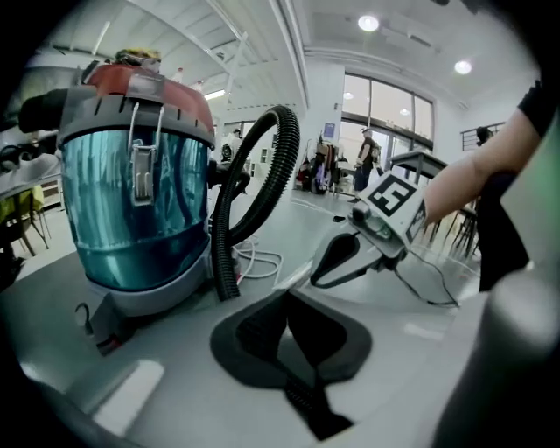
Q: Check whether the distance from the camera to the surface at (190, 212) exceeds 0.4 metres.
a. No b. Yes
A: a
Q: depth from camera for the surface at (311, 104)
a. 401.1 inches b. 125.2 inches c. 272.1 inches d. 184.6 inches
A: b
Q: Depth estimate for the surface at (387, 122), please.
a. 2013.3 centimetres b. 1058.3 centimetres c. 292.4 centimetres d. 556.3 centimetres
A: c
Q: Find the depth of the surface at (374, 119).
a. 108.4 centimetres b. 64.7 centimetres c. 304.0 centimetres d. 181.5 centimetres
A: c
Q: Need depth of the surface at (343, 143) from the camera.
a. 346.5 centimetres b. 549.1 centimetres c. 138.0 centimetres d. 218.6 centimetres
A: a
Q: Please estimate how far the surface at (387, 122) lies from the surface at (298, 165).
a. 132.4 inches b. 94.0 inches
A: a
